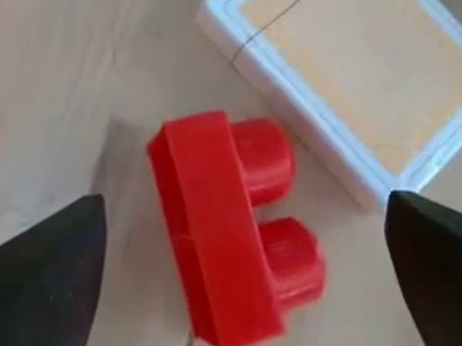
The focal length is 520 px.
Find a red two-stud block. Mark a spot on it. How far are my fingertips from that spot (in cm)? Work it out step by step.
Where the fingertips would meet: pixel (260, 222), depth ≈ 10.9 cm
Red two-stud block: pixel (249, 263), depth ≈ 13.9 cm
Forward = object depth − fingertip depth = 13.9 − 10.9 = 3.0 cm
Right of the fingertips ≈ 0.0 cm
Down from the fingertips ≈ 1.6 cm
Straight-line distance = √(forward² + right² + down²) = √(3.0² + 0.0² + 1.6²) = 3.4 cm
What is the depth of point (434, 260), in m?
0.089
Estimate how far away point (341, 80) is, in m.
0.167
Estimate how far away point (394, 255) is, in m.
0.104
